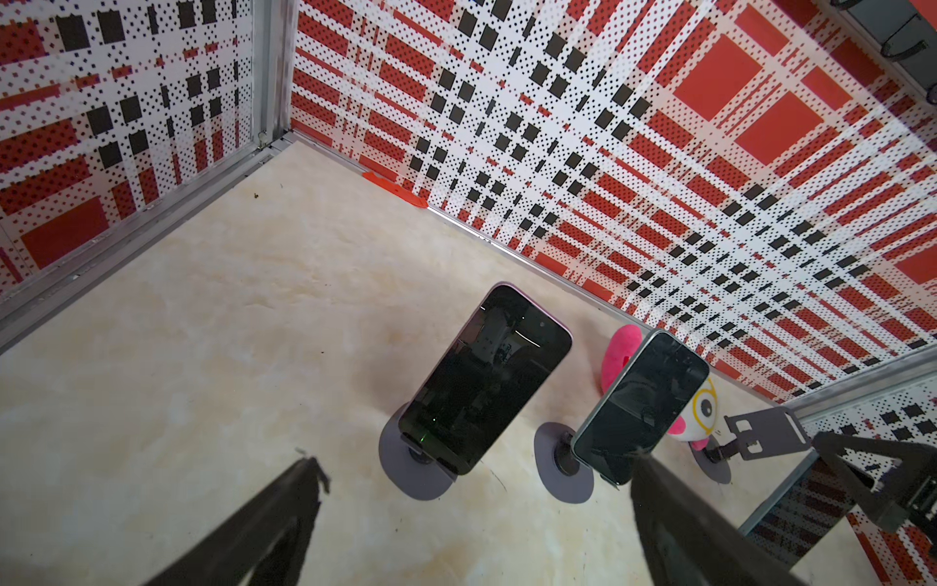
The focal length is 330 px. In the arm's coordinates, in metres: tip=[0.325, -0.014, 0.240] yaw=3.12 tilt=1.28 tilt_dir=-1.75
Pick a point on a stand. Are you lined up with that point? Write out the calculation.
Stand: at (415, 472)
Where the gripper would land, going straight down: (329, 578)
Gap right in the picture ≈ 0.056 m
Gap up in the picture ≈ 0.073 m
Picture right, in the arm's axes = (cos(yaw), sin(yaw)) = (cos(3.12), sin(3.12)) = (-1.000, 0.022)
Picture up, in the arm's axes = (-sin(yaw), cos(yaw)) = (-0.022, -1.000)
Move = gap right × picture right + gap up × picture up = 0.056 × (-1.000, 0.022) + 0.073 × (-0.022, -1.000) = (-0.058, -0.072) m
New position = tip + move = (0.325, -0.014) + (-0.058, -0.072) = (0.267, -0.086) m
Length of the move = √((-0.058)² + (-0.072)²) = 0.092 m
Lined up (within 0.02 m)? 0.092 ≥ 0.02, so no
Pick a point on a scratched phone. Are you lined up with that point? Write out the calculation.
Scratched phone: at (512, 343)
Where the gripper would land, going straight down: (329, 578)
Gap right in the picture ≈ 0.070 m
Gap up in the picture ≈ 0.114 m
Picture right, in the arm's axes = (cos(yaw), sin(yaw)) = (cos(3.12), sin(3.12)) = (-1.000, 0.022)
Picture up, in the arm's axes = (-sin(yaw), cos(yaw)) = (-0.022, -1.000)
Move = gap right × picture right + gap up × picture up = 0.070 × (-1.000, 0.022) + 0.114 × (-0.022, -1.000) = (-0.073, -0.112) m
New position = tip + move = (0.325, -0.014) + (-0.073, -0.112) = (0.252, -0.126) m
Length of the move = √((-0.073)² + (-0.112)²) = 0.134 m
Lined up (within 0.02 m)? 0.134 ≥ 0.02, so no
